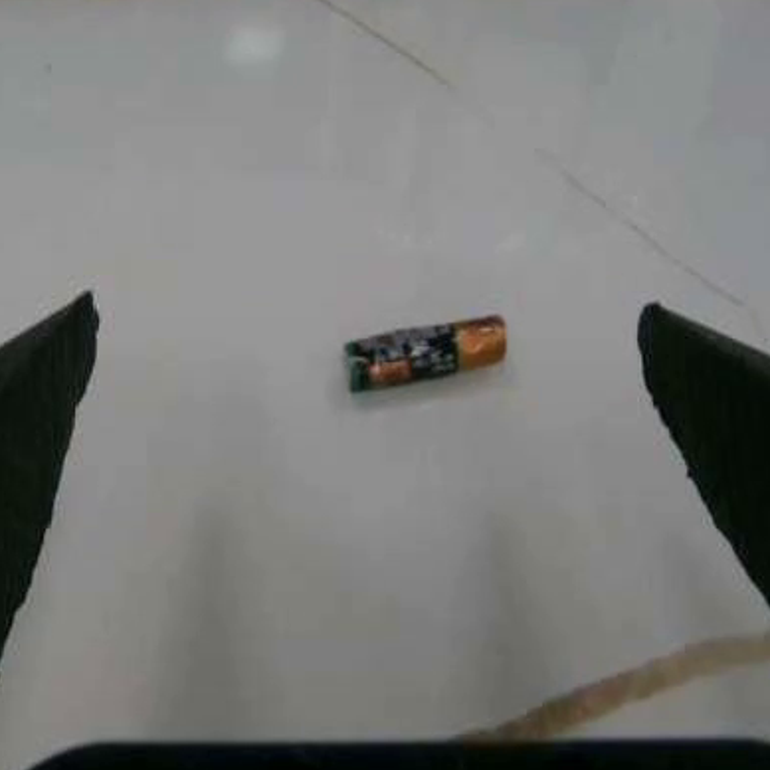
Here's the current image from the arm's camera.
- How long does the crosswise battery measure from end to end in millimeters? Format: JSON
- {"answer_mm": 44}
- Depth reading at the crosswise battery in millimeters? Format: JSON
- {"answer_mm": 172}
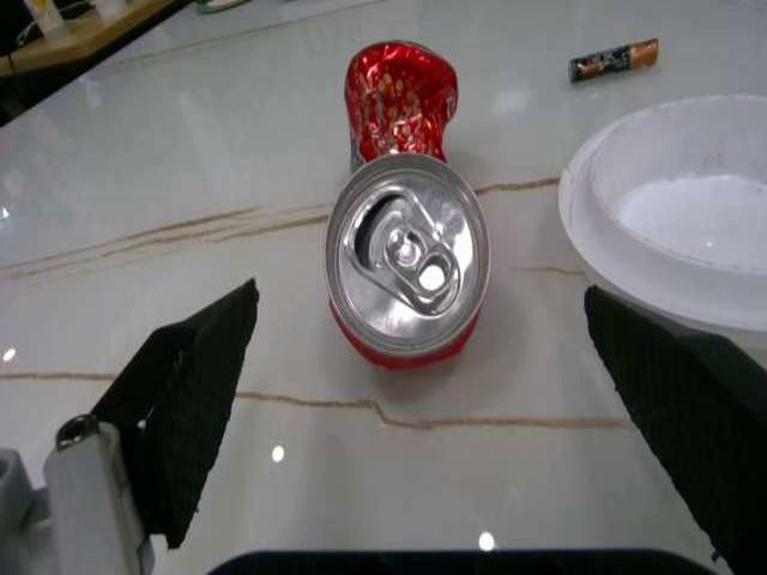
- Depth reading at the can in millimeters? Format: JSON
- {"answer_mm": 122}
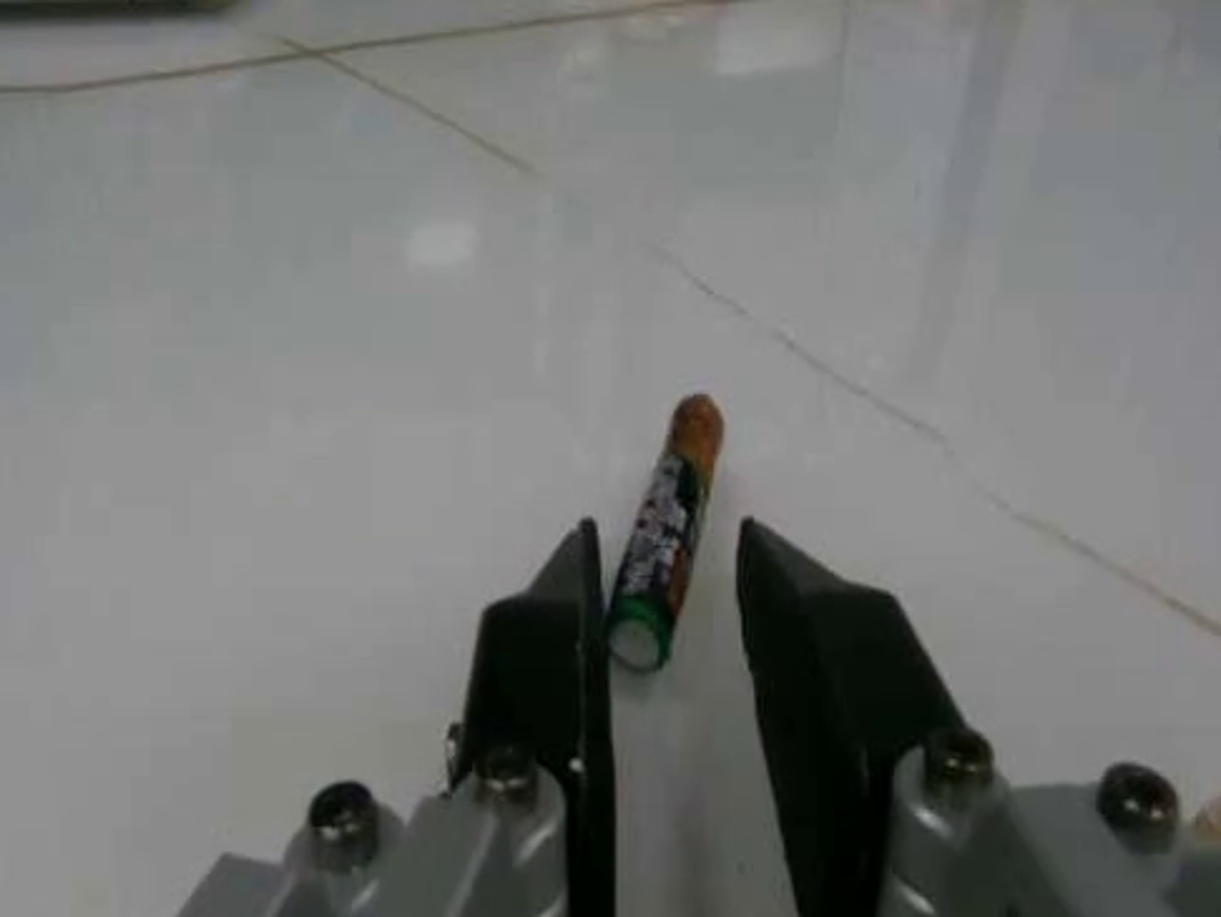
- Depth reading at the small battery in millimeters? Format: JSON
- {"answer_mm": 129}
